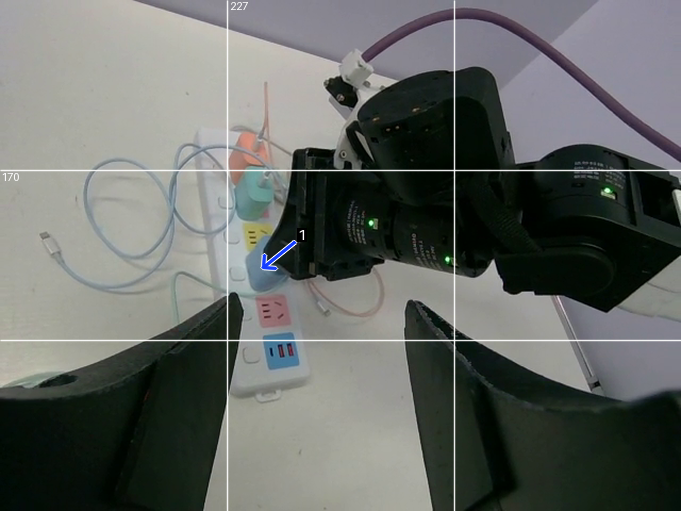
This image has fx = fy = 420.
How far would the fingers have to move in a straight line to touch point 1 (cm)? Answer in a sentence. The fingertips are 25.6 cm from point 1.
